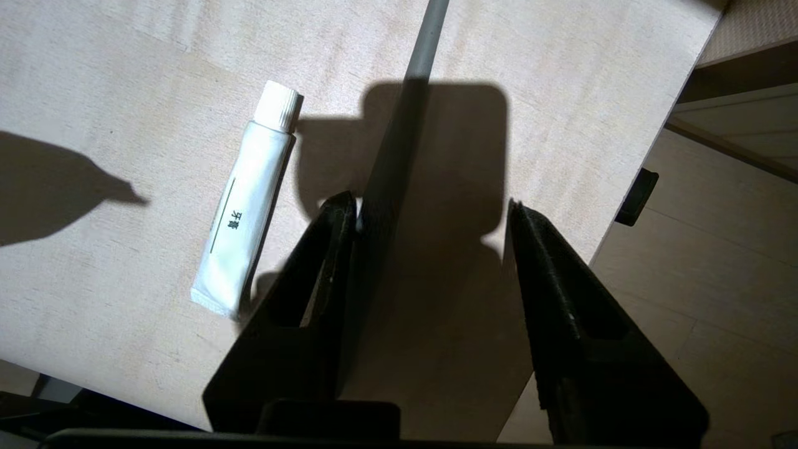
How long is the small white tube near (x=246, y=206) in reality? A rough figure will do. 73 mm.
From the camera, how far is the small white tube near (x=246, y=206)? A rough figure will do. 116 mm.
Does the small white tube near (x=246, y=206) have a width larger than 29 mm? No.
